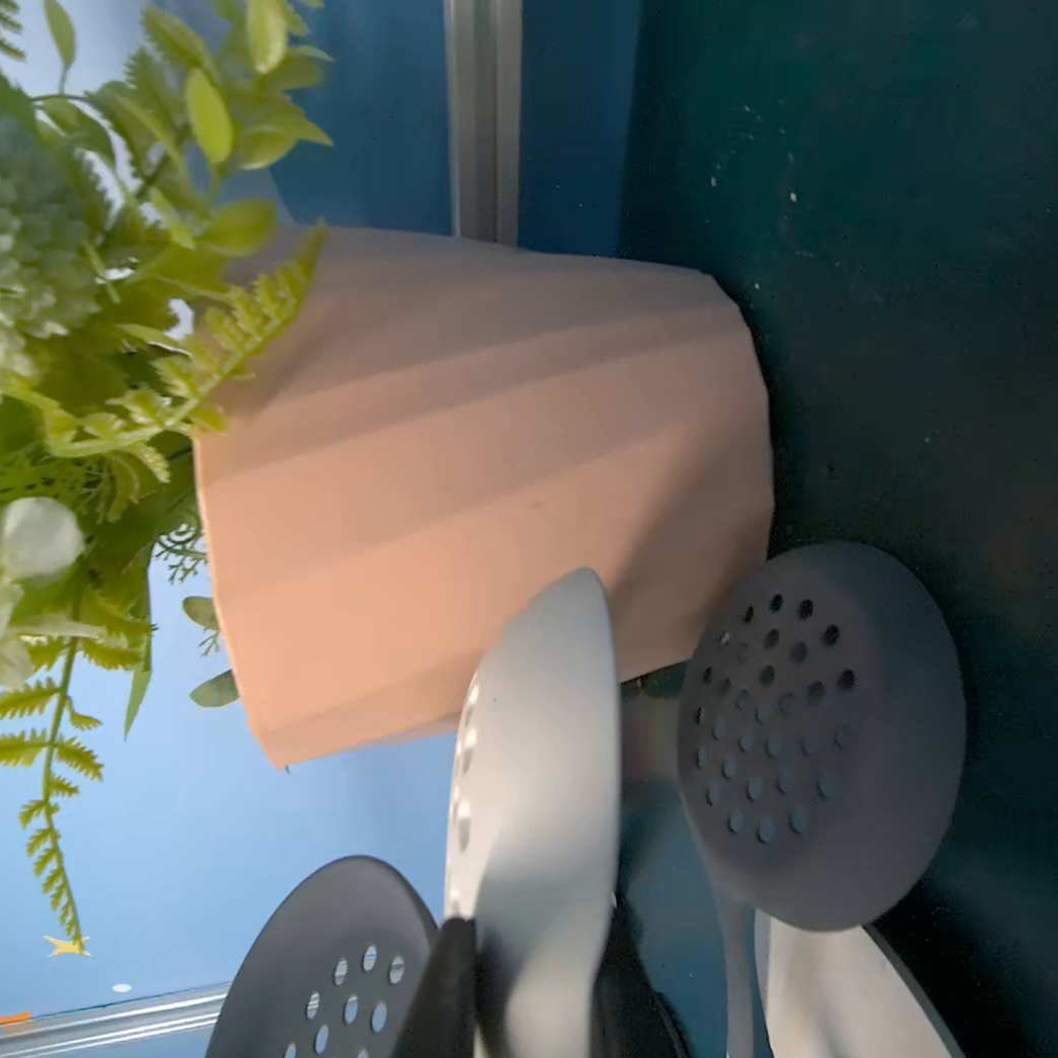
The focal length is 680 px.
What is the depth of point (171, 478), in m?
0.206
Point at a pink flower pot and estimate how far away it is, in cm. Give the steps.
Pixel: (499, 419)
Opposite edges: (204, 520), (765, 399)
Apparent size = √((765 - 204)² + (520 - 399)²) = 574 px
True size ≈ 18.0 cm
Depth = focal length · true size / apparent size = 680 · 18.0 / 574 = 21.3 cm
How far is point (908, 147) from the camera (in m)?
0.161
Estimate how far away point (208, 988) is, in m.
0.840
